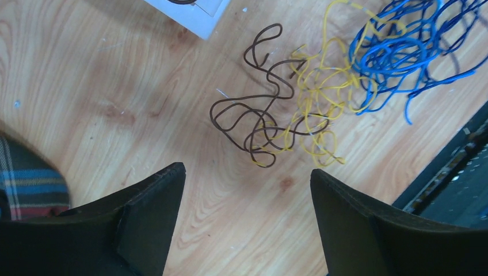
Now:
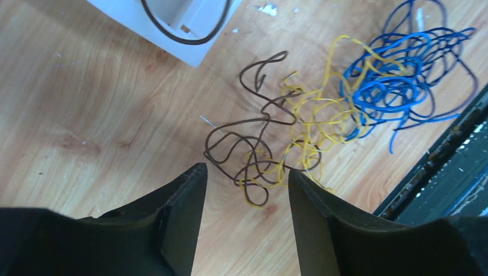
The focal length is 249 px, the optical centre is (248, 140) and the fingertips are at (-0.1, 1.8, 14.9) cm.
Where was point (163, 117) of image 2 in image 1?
[185, 90]
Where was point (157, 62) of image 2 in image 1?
[179, 41]
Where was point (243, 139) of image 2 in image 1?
[252, 111]
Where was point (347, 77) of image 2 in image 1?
[355, 46]
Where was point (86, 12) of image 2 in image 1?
[123, 3]
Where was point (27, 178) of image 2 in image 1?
[82, 141]
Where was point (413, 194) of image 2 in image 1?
[449, 178]
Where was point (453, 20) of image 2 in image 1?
out of view
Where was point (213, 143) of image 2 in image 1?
[218, 111]
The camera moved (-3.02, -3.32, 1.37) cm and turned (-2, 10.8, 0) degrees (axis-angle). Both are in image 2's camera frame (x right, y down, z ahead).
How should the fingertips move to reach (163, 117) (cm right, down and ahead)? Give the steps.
In image 1: (185, 90)
Lens distortion: small
With the camera's turn undone = (185, 90) rotated by (2, -10.8, 0) degrees = (131, 77)
Disparity in y = 77 - 117 = -40 px
Pixels from centre = 77 - 140 = -63 px
Depth = (focal length × move down - pixels from centre × move ahead) / disparity = (249 × (-3.32) - (-63) × 1.37) / (-40) = (-826.68 - (-86.31)) / (-40) = -740.37 / (-40) = 18.5 cm
Right of the camera = (x - centre x) × depth / focal length = (163 - 248) × 18.5 / 249 = -6.3 cm
Down from the camera = (y - centre y) × depth / focal length = (117 - 140) × 18.5 / 249 = -1.7 cm
From the fingertips = (right, down, depth) - fingertips = (-6.3, -1.7, 18.5) - (-0.1, 1.8, 14.9) = (-6.2, -3.5, 3.6) cm
Is that point where the fingertips would close? no
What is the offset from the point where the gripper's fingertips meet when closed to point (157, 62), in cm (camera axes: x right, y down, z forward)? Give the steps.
In image 1: (179, 41)
Lens distortion: small
With the camera's turn undone = (179, 41) rotated by (2, -10.8, 0) degrees = (123, 23)
Disparity in y = 23 - 62 = -39 px
Pixels from centre = 23 - 140 = -117 px
Depth = (focal length × move down - pixels from centre × move ahead) / disparity = (249 × (-3.32) - (-117) × 1.37) / (-39) = (-826.68 - (-160.29)) / (-39) = -666.39 / (-39) = 17.1 cm
Right of the camera = (x - centre x) × depth / focal length = (157 - 248) × 17.1 / 249 = -6.2 cm
Down from the camera = (y - centre y) × depth / focal length = (62 - 140) × 17.1 / 249 = -5.4 cm
From the fingertips = (right, down, depth) - fingertips = (-6.2, -5.4, 17.1) - (-0.1, 1.8, 14.9) = (-6.1, -7.2, 2.2) cm
Is that point where the fingertips would close? no
